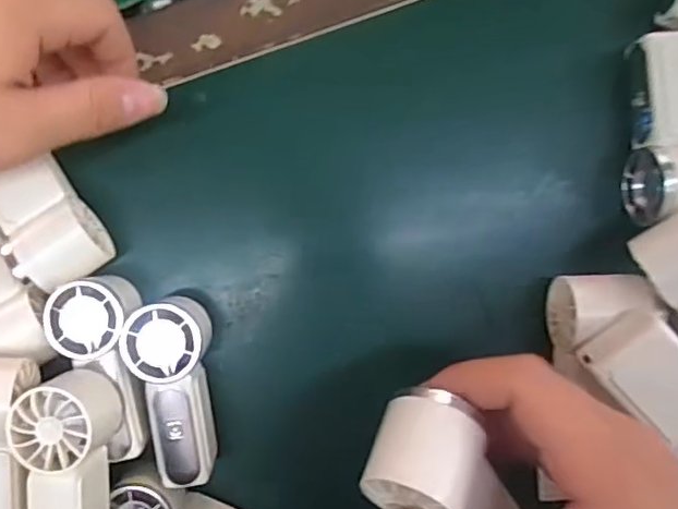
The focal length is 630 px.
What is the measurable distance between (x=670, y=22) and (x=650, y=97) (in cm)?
4.1

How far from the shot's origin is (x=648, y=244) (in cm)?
31.2

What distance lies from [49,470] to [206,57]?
0.736 feet

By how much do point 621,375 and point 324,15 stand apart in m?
0.233

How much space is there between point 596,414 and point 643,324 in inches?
3.16

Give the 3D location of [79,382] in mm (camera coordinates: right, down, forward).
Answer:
(-127, 62, 292)

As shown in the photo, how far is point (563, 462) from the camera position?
0.232m

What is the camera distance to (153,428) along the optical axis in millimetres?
313

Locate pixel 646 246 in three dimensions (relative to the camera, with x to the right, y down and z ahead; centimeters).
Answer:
(14.1, -0.3, 31.2)

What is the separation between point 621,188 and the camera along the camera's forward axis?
0.350m

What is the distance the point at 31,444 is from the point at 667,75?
343 millimetres

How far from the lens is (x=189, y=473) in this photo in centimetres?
31.1

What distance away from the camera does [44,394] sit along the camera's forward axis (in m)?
0.264

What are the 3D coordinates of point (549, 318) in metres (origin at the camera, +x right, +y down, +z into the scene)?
(0.109, 0.034, 0.347)

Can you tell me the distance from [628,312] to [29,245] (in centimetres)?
29.3

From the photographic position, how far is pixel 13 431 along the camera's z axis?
264 millimetres

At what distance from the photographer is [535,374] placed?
0.809 feet

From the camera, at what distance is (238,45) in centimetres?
34.2
